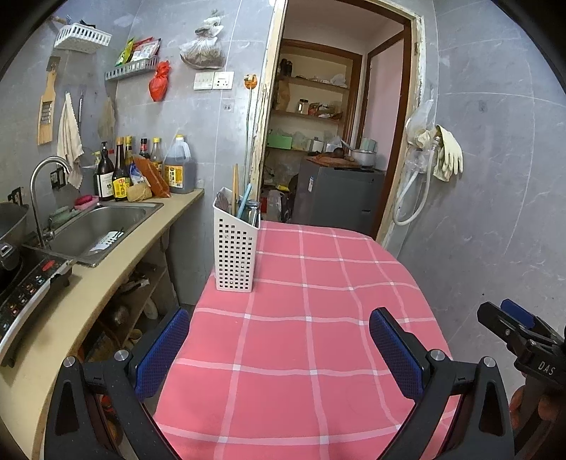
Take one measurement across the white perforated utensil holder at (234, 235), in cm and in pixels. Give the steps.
Physical size ≈ 7.0 cm
Edges: (214, 244), (256, 244)
Size in the image = 256 - 214 = 42 px
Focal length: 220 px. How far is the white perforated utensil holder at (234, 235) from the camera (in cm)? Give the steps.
Depth = focal length · physical size / size in the image = 220 · 7.0 / 42 = 36.7 cm
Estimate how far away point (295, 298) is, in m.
0.407
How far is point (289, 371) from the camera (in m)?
0.257
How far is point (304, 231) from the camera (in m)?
0.629
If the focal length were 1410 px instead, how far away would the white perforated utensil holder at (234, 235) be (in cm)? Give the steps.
Depth = focal length · physical size / size in the image = 1410 · 7.0 / 42 = 235.0 cm
